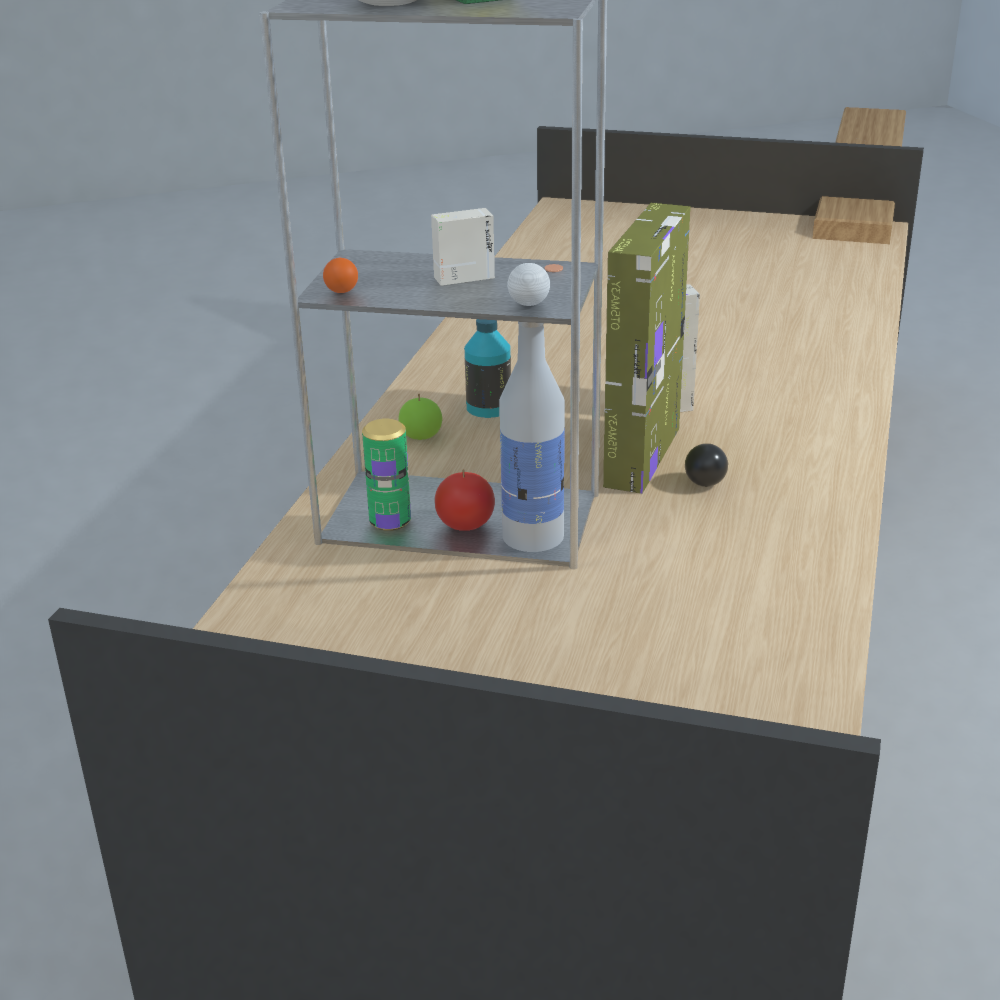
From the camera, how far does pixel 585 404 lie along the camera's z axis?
6.663 feet

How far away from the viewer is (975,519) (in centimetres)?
291.7

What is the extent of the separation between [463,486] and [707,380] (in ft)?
1.875

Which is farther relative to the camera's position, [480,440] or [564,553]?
[480,440]

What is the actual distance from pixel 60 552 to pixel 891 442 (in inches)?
74.08

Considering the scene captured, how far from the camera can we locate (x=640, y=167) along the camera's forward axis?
2783 mm

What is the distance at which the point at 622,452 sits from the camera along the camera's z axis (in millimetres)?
1780

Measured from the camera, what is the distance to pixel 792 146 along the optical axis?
267.9cm

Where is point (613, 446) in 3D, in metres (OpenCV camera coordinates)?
(0.147, -0.069, 1.781)

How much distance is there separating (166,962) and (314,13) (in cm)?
101.8

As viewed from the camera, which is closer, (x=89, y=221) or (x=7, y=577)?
(x=7, y=577)

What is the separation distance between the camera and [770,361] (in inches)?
84.54

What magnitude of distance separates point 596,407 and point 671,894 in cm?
67.8

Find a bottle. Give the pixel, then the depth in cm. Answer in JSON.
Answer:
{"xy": [486, 369], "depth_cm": 196.1}

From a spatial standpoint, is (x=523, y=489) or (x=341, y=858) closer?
(x=341, y=858)

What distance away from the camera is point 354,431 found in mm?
1821

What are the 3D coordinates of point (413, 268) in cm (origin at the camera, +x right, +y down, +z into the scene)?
(-10.3, -27.5, 163.5)

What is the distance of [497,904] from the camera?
1315mm
